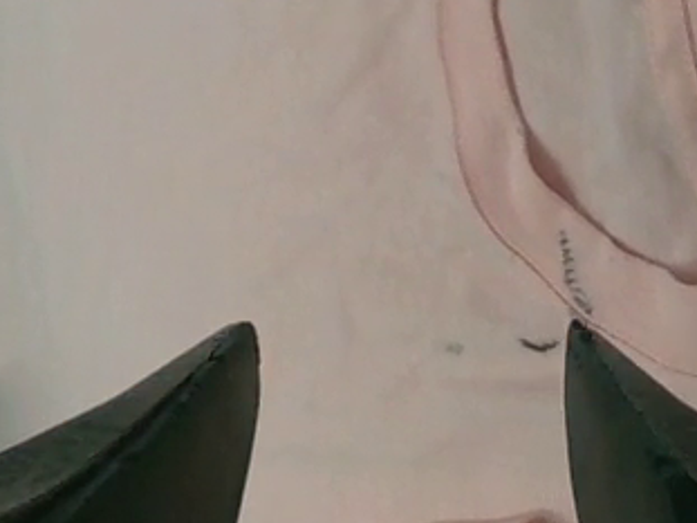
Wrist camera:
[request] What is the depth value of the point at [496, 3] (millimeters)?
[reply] About 236 mm.
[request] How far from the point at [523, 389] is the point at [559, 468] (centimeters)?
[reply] 2.3 cm
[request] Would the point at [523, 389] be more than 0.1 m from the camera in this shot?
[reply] yep
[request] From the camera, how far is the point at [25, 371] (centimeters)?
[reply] Around 54.4 cm.
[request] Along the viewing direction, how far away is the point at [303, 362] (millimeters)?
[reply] Somewhere near 320 mm.
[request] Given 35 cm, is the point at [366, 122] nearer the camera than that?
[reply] yep
